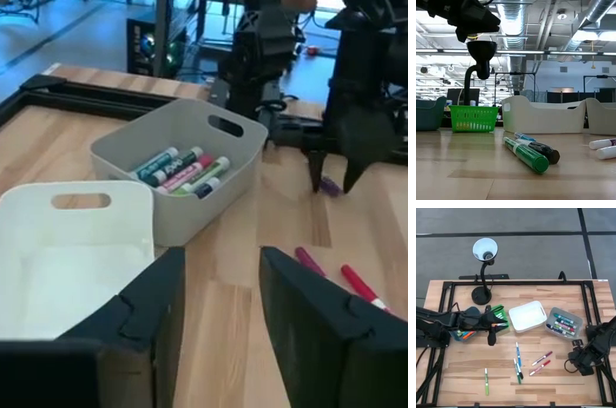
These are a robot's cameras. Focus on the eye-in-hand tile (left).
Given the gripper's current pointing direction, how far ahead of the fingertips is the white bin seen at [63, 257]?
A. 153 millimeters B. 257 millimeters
B
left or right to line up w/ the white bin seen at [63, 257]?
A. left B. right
A
